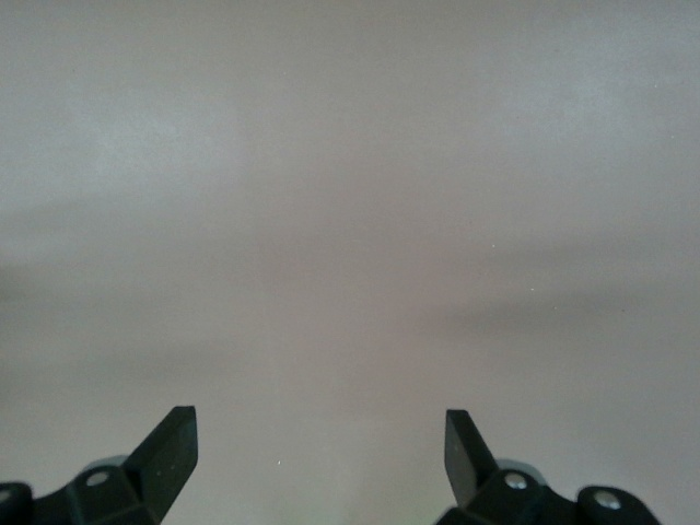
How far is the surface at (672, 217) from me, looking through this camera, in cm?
53.2 cm
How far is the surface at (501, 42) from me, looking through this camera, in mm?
492 mm
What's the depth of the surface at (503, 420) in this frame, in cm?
59.1 cm
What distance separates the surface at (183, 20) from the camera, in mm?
488 mm
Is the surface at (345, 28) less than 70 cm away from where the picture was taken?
yes
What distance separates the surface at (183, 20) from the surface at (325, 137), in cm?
21.1 cm
